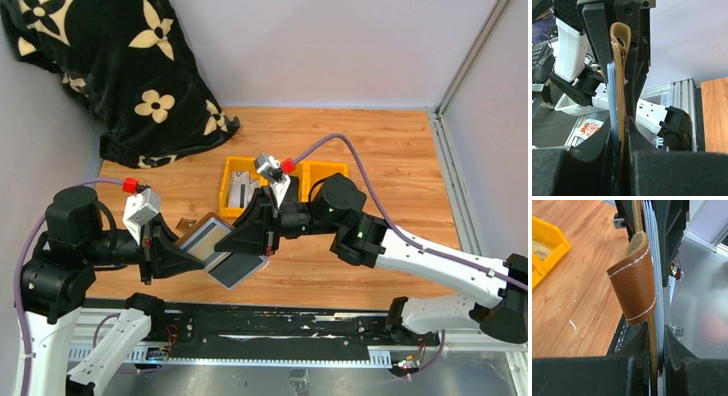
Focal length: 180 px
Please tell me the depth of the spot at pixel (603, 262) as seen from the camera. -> 62 cm.
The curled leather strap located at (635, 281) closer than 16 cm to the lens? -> Yep.
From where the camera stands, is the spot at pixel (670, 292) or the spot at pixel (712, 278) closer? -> The spot at pixel (670, 292).
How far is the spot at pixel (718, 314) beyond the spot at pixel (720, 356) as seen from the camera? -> 9 cm.
